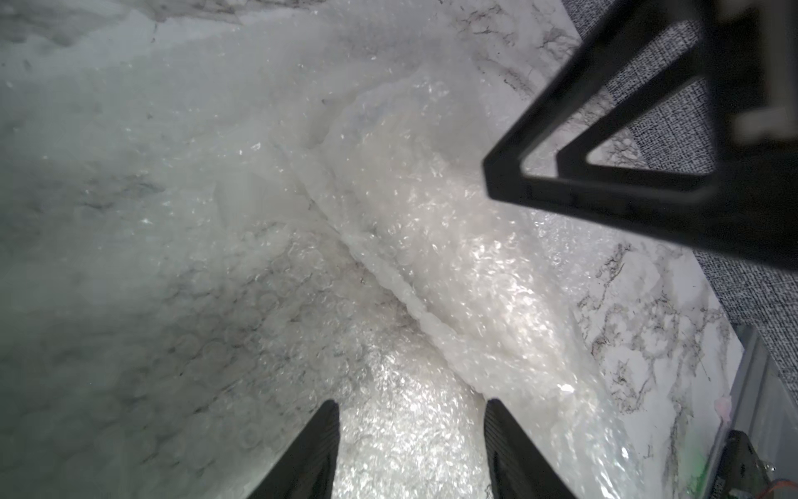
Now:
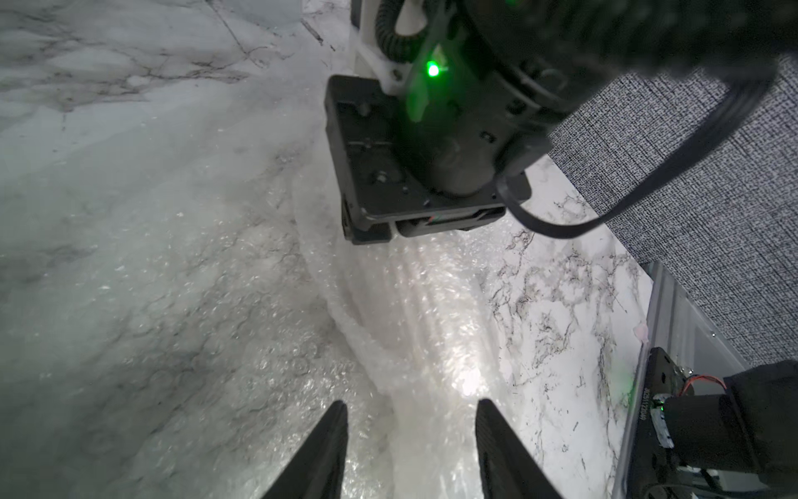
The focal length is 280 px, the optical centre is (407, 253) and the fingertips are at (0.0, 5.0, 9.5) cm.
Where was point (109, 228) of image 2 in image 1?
[183, 166]
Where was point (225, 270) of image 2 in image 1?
[293, 241]
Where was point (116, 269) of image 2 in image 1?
[184, 215]
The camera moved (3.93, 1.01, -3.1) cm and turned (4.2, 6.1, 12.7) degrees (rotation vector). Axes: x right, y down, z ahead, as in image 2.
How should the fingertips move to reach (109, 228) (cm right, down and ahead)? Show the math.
Same point in image 1: (183, 166)
Lens distortion: small, but non-square pixels can throw off triangulation
Estimated depth ≈ 16.4 cm
Right of the camera ≈ -17.6 cm
Down from the camera ≈ -1.4 cm
From the fingertips = (right, down, depth) - fingertips = (-17.6, -1.4, 16.4) - (0.0, 5.0, 9.5) = (-17.6, -6.4, 6.9) cm
Would closing now pinch that exact spot? no
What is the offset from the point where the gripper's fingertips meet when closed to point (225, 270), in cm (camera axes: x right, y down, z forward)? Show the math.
Same point in image 1: (293, 241)
Lens distortion: small
Without the rotation = (293, 241) rotated by (-4.2, -6.1, -12.7) degrees = (259, 291)
Shift in x = 259 - 225 = 34 px
Pixels from centre = 259 - 407 = -148 px
Depth = (focal length · move right - pixels from centre · move ahead) / shift = (280 · 3.93 - (-148) · (-3.1)) / 34 = (1100.4 - 458.8) / 34 = 641.6 / 34 = 18.9 cm
Right of the camera = (x - centre x) · depth / focal length = (225 - 407) · 18.9 / 280 = -12.3 cm
Down from the camera = (y - centre y) · depth / focal length = (270 - 253) · 18.9 / 280 = 1.1 cm
From the fingertips = (right, down, depth) - fingertips = (-12.3, 1.1, 18.9) - (0.0, 5.0, 9.5) = (-12.3, -3.9, 9.4) cm
Would closing now pinch that exact spot? no
